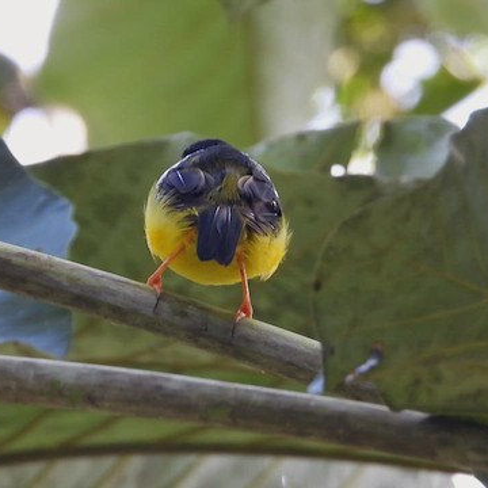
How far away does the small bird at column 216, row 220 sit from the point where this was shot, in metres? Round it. 0.75m
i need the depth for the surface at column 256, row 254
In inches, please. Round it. 30in
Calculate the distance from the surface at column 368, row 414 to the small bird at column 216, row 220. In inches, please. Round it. 7in
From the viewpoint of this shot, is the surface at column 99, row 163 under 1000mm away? yep
